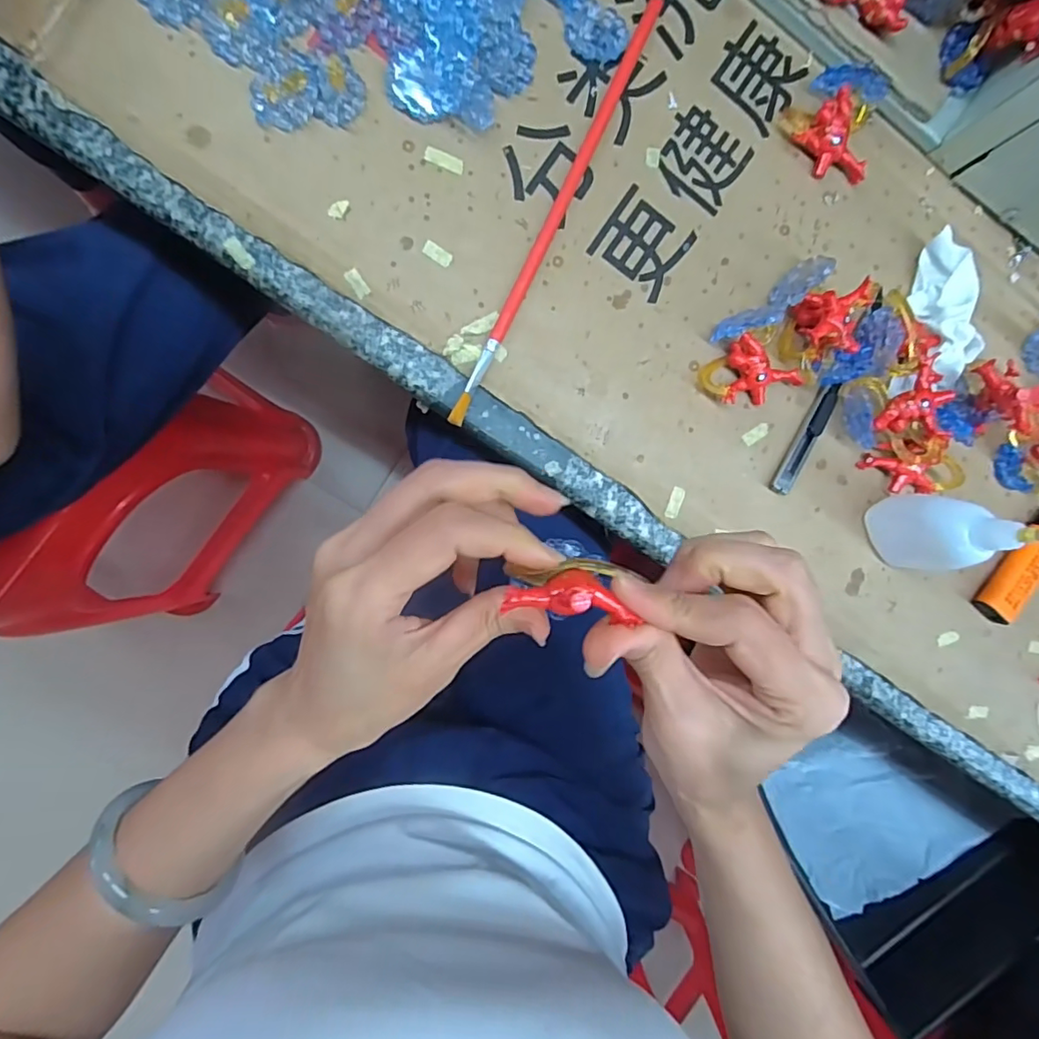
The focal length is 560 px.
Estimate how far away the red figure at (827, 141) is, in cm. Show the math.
Edge pixels: (849, 88), (849, 183)
True size ≈ 5.5 cm
Apparent size = 183 − 88 = 95 px
Distance = focal length × true size / apparent size = 560 × 5.5 / 95 = 32.4 cm
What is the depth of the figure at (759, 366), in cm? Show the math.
Edge pixels: (729, 383), (802, 383)
True size ≈ 4.3 cm
Apparent size = 802 − 729 = 73 px
Distance = focal length × true size / apparent size = 560 × 4.3 / 73 = 33.0 cm
